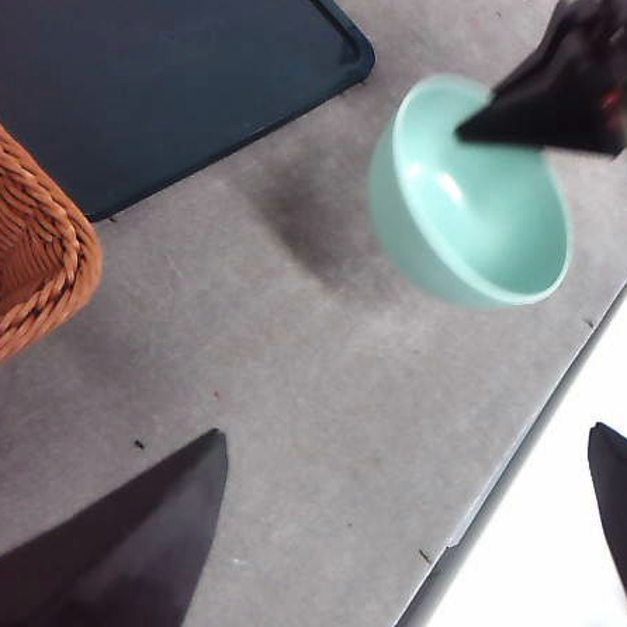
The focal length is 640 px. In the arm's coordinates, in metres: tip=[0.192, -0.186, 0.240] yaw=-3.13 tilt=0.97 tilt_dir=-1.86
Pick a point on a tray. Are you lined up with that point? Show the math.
Tray: at (134, 66)
Spot straight below the gripper: (225, 586)
Offset right in the picture ≈ -0.098 m
Offset up in the picture ≈ 0.280 m
Picture right, in the arm's axes = (cos(yaw), sin(yaw)) = (cos(-3.13), sin(-3.13)) = (-1.000, -0.012)
Picture up, in the arm's axes = (-sin(yaw), cos(yaw)) = (0.012, -1.000)
Move = offset right × picture right + offset up × picture up = -0.098 × (-1.000, -0.012) + 0.280 × (0.012, -1.000) = (0.101, -0.279) m
Target = tip + move = (0.192, -0.186) + (0.101, -0.279) = (0.293, -0.465) m
Distance to move = √(0.101² + (-0.279)²) = 0.297 m
Lined up (within 0.02 m)? 0.297 ≥ 0.02, so no
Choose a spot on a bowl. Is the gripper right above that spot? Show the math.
Bowl: at (477, 211)
Spot straight below the gripper: (225, 586)
Offset right in the picture ≈ 0.113 m
Offset up in the picture ≈ 0.208 m
Picture right, in the arm's axes = (cos(yaw), sin(yaw)) = (cos(-3.13), sin(-3.13)) = (-1.000, -0.012)
Picture up, in the arm's axes = (-sin(yaw), cos(yaw)) = (0.012, -1.000)
Move = offset right × picture right + offset up × picture up = 0.113 × (-1.000, -0.012) + 0.208 × (0.012, -1.000) = (-0.111, -0.209) m
Target = tip + move = (0.192, -0.186) + (-0.111, -0.209) = (0.081, -0.395) m
Distance to move = √((-0.111)² + (-0.209)²) = 0.237 m
Lined up (within 0.02 m)? 0.237 ≥ 0.02, so no
